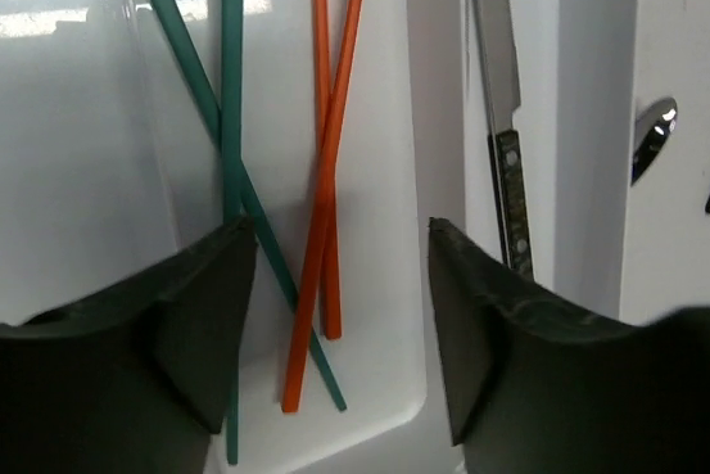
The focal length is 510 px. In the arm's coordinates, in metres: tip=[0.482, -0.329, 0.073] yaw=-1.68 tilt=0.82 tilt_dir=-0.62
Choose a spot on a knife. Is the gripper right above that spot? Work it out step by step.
Knife: pixel (502, 76)
Going straight down, the gripper lands at: (284, 193)
Error right in the picture: about 0.101 m
Error up in the picture: about 0.043 m
Picture right, in the arm's axes = (cos(yaw), sin(yaw)) = (cos(-1.68), sin(-1.68)) = (-0.109, -0.994)
Picture up, in the arm's axes = (-sin(yaw), cos(yaw)) = (0.994, -0.109)
Move = error right * picture right + error up * picture up = 0.101 * (-0.109, -0.994) + 0.043 * (0.994, -0.109) = (0.032, -0.105) m
Goal = tip + move = (0.482, -0.329) + (0.032, -0.105) = (0.514, -0.434) m
Length of the move = sqrt(0.032^2 + (-0.105)^2) = 0.110 m
Lined up (within 0.02 m)? 0.110 >= 0.02, so no
